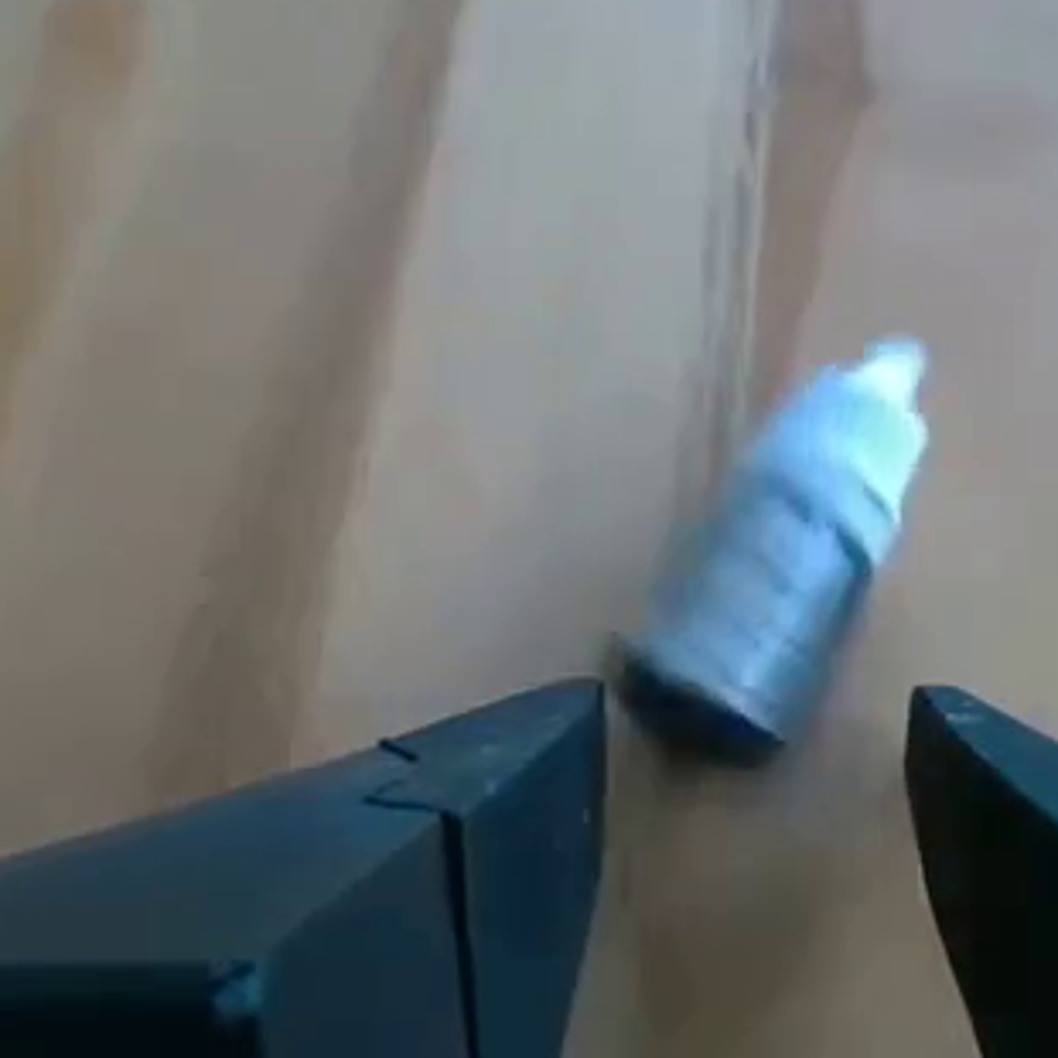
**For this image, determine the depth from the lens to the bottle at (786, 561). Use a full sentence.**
The bottle at (786, 561) appears at a camera distance of 10.9 cm.

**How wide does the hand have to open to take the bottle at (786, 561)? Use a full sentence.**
The real-world width of the bottle at (786, 561) is close to 1.8 cm.

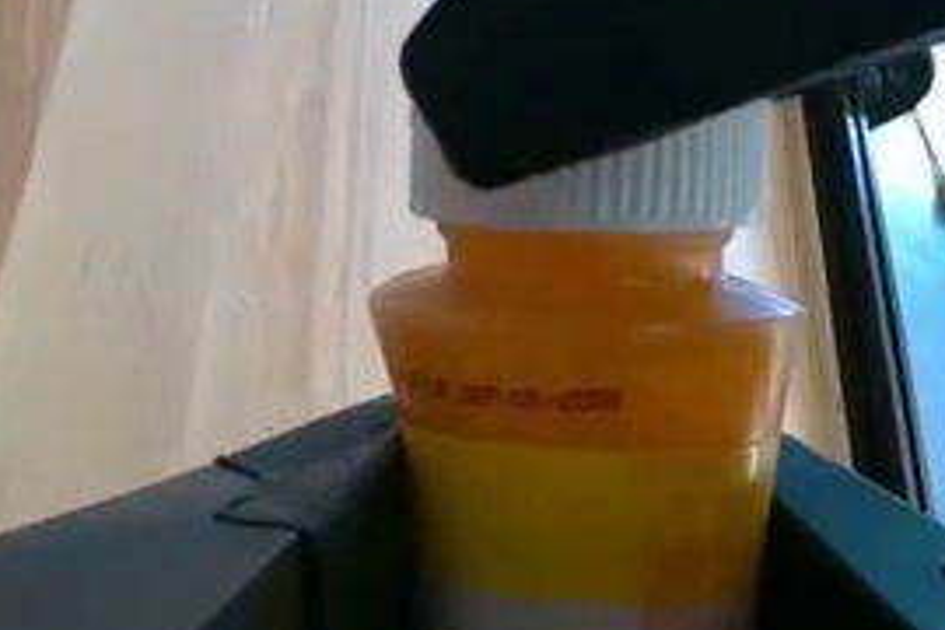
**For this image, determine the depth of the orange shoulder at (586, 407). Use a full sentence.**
The orange shoulder at (586, 407) appears at a camera distance of 7.9 cm.

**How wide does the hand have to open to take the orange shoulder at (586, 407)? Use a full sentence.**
The real-world width of the orange shoulder at (586, 407) is close to 1.5 cm.

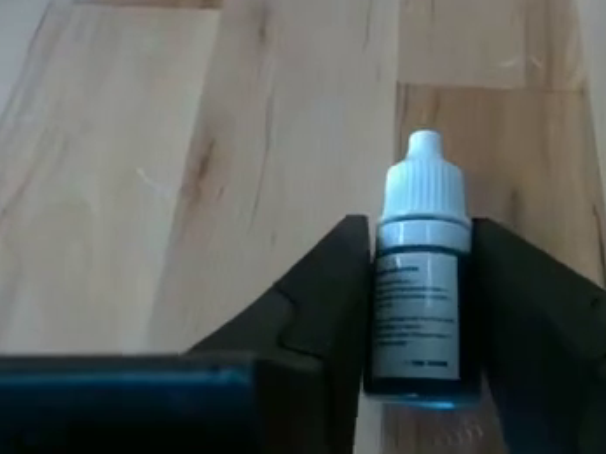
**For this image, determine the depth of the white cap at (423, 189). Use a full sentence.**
The white cap at (423, 189) appears at a camera distance of 9.9 cm.

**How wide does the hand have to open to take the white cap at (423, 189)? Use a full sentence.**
The real-world width of the white cap at (423, 189) is close to 1.4 cm.

